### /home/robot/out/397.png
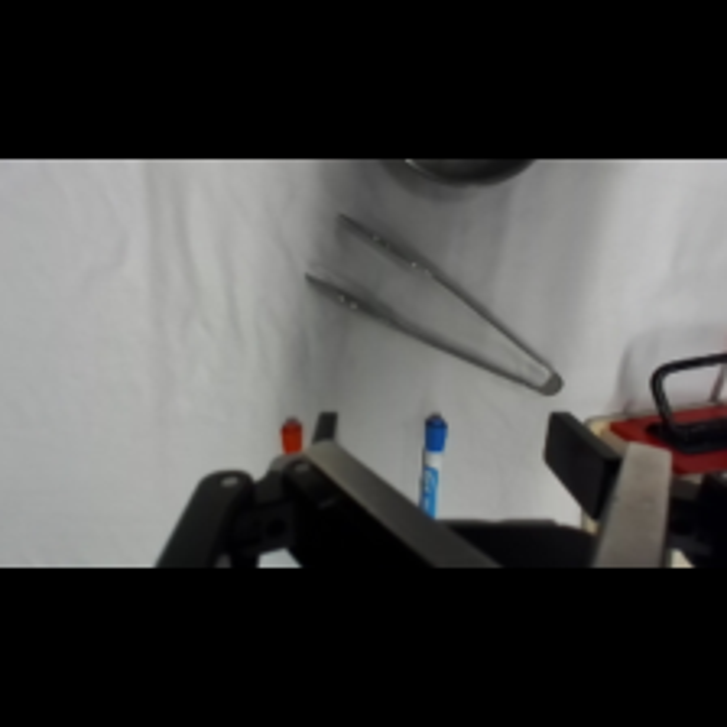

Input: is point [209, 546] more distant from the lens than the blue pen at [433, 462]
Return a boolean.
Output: false
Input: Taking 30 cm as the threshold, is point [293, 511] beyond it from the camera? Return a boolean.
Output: false
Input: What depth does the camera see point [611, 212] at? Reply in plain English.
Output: 31.4 cm, roughly.
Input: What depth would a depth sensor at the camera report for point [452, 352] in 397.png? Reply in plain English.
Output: 34.1 cm, roughly.
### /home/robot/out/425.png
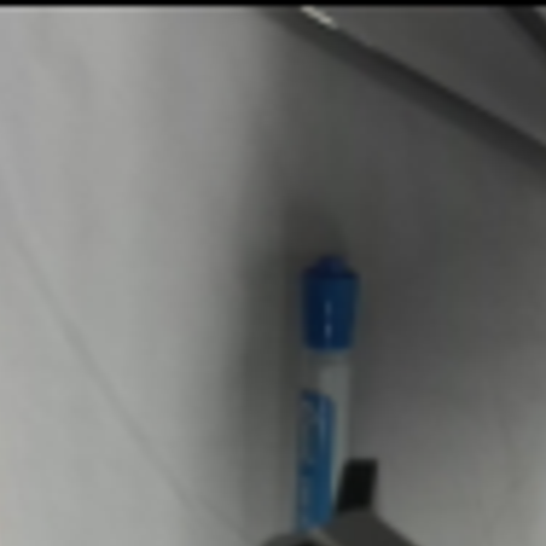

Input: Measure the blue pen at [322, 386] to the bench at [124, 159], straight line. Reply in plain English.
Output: approx 9.3 cm
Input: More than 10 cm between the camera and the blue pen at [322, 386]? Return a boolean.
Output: true
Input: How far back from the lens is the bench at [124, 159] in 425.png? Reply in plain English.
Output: Approximately 23.9 cm.
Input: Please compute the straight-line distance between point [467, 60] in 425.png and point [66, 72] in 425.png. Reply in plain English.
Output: Just about 12.0 cm.
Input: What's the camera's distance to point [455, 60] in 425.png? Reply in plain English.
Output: It's about 22.5 cm away.
